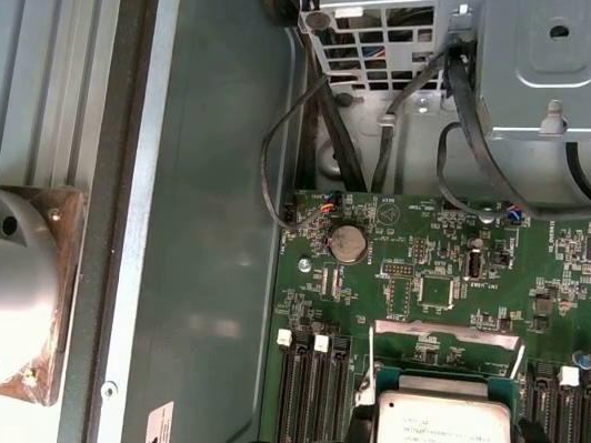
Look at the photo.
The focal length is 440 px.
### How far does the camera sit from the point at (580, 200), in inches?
9.2 in

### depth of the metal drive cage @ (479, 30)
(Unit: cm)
17.5 cm

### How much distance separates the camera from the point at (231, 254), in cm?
19.6 cm

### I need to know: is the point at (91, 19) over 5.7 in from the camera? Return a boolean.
True

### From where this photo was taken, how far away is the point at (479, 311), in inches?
8.9 in

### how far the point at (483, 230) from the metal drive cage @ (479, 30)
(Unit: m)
0.100 m

